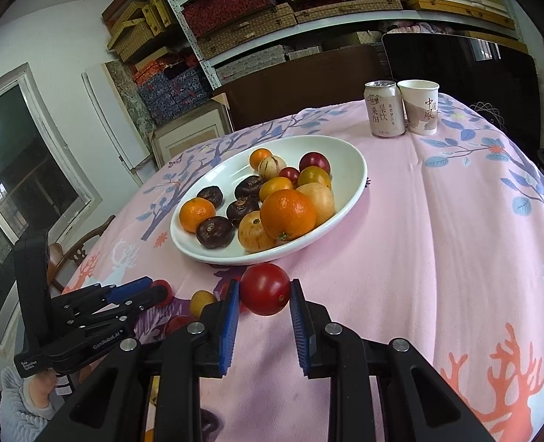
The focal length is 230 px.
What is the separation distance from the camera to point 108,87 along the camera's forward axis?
100.7 centimetres

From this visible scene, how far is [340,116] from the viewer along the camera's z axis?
0.446 meters

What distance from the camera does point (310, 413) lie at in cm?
10.4

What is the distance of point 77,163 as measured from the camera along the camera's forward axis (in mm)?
924

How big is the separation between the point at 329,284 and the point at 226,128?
45.79 inches

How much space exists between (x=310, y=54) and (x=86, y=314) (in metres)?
1.247

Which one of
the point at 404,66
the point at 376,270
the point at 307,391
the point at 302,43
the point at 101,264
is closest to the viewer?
the point at 307,391

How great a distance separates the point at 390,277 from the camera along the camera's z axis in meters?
0.158

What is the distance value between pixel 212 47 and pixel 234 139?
828 mm

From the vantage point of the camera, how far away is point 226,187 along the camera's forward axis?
0.349 m

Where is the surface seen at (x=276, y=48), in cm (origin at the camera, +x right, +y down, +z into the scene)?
(2.9, -88.8, 91.4)

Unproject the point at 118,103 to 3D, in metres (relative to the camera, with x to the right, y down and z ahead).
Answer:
(-1.022, -0.809, 1.109)

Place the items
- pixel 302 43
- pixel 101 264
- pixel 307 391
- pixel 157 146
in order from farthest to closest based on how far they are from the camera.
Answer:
pixel 157 146 > pixel 302 43 > pixel 101 264 > pixel 307 391

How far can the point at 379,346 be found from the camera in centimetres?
6.7

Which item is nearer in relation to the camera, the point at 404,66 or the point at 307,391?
the point at 307,391

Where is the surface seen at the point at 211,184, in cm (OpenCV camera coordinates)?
(-9.7, -5.9, 35.2)

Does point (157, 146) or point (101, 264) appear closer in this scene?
point (101, 264)

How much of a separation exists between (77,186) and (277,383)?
1.504 metres

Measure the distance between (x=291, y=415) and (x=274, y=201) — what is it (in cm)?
15.9

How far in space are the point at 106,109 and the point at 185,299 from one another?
4.964 feet

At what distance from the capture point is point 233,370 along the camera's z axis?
0.146 m

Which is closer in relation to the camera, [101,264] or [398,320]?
[398,320]

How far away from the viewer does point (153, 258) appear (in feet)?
0.978
